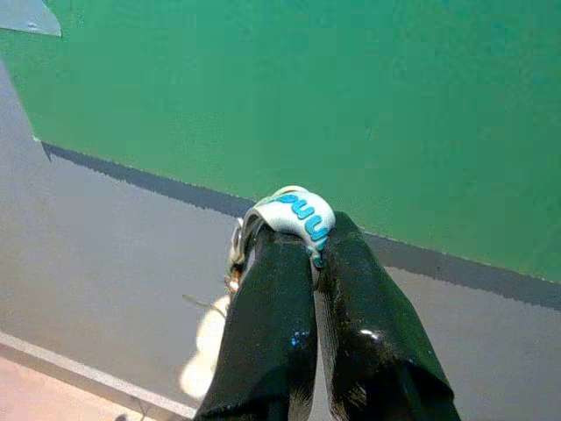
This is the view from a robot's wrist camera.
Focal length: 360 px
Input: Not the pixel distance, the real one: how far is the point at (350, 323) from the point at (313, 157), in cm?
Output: About 18.9 cm.
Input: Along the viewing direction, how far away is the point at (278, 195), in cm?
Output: 9.1 cm.
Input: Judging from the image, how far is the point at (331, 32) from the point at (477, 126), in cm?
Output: Looks like 9.5 cm.
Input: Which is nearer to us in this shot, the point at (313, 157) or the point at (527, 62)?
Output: the point at (527, 62)
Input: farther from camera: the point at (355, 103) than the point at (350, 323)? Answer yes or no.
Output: Yes.
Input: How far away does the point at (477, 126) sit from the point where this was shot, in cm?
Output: Close to 19.5 cm.
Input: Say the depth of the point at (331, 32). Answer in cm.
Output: About 19.3 cm.
